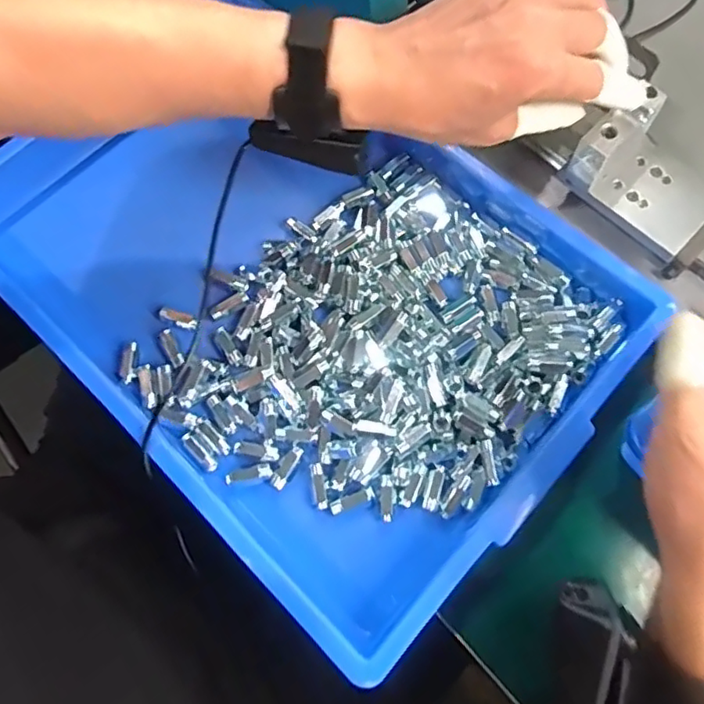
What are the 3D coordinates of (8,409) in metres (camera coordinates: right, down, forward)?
(-0.472, 0.076, 0.884)

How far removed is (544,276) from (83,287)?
0.330 m

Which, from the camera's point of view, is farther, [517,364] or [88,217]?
[88,217]

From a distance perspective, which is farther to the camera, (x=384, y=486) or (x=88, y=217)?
(x=88, y=217)

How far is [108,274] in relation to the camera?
45.2 centimetres

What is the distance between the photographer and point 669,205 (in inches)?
14.98

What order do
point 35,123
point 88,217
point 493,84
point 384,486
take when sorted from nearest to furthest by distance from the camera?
point 493,84 → point 35,123 → point 384,486 → point 88,217

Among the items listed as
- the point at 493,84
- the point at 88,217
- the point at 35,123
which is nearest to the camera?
the point at 493,84

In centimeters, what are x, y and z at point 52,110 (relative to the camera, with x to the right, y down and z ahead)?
(-15.2, -12.4, 31.3)

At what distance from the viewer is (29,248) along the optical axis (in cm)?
47.3

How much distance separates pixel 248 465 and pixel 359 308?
0.405ft

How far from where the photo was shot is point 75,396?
2.060ft

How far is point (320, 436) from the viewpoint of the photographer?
398 millimetres

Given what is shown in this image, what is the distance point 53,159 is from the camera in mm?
467

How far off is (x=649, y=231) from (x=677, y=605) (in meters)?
0.221

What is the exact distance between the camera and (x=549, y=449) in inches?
14.17

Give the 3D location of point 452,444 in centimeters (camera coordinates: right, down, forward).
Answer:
(6.4, 5.8, 39.3)

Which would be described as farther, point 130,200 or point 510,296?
point 130,200

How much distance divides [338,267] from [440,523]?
0.590 feet

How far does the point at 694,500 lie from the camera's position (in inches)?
10.20

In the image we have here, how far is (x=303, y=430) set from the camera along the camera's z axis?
1.316ft

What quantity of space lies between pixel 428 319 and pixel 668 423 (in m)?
0.177

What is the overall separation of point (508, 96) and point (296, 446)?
24.3 centimetres
